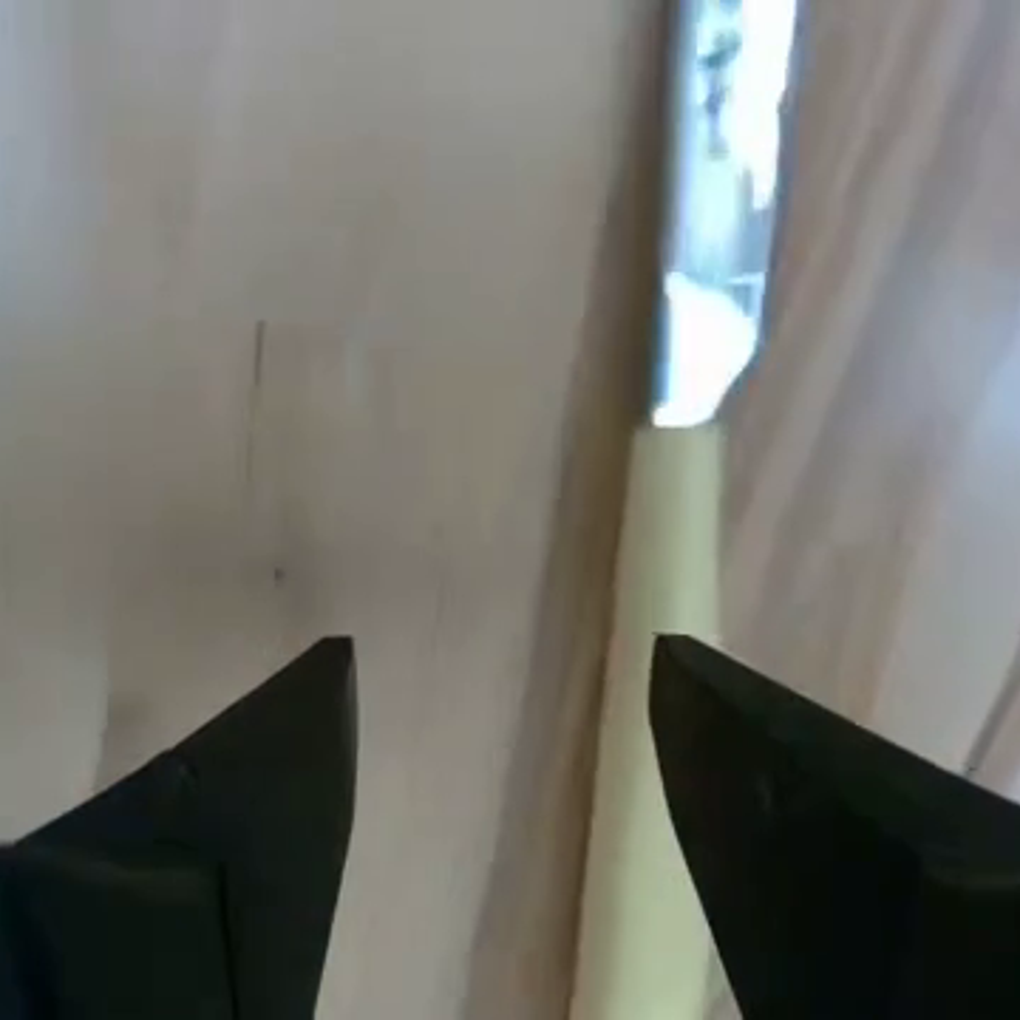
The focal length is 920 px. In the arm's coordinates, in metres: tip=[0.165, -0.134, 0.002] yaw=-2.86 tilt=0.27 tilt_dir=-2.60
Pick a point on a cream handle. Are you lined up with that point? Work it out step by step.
Cream handle: pixel (641, 944)
Spot straight below the gripper: (479, 633)
Gap right in the image ≈ 0.023 m
Gap up in the image ≈ -0.049 m
Image right, in the arm's axes = (cos(yaw), sin(yaw)) = (cos(-2.86), sin(-2.86)) = (-0.961, -0.278)
Image up, in the arm's axes = (-sin(yaw), cos(yaw)) = (0.278, -0.961)
Move = gap right × image right + gap up × image up = 0.023 × (-0.961, -0.278) + (-0.049) × (0.278, -0.961) = (-0.036, 0.041) m
Goal = tip + move = (0.165, -0.134) + (-0.036, 0.041) = (0.129, -0.093) m
Distance to move = √((-0.036)² + 0.041²) = 0.055 m
Lined up (within 0.02 m)? 0.055 ≥ 0.02, so no
